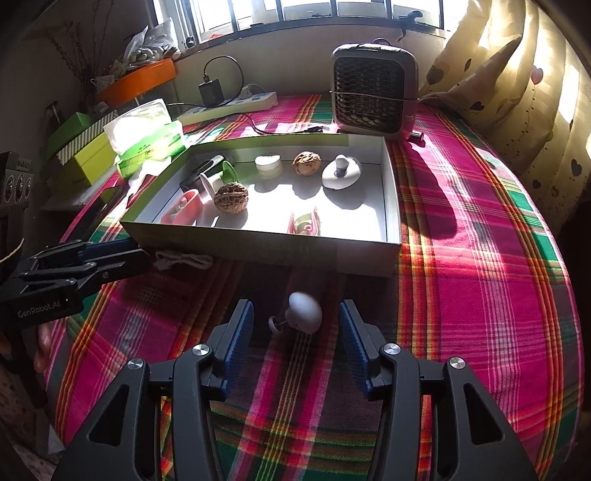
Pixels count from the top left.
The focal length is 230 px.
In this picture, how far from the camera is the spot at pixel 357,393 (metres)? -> 0.101 m.
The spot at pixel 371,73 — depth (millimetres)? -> 209 mm.
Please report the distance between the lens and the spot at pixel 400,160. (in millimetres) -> 239 mm.
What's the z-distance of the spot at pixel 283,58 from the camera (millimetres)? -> 469 mm.
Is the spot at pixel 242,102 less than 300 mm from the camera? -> No.
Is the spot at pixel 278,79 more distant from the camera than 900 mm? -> No.
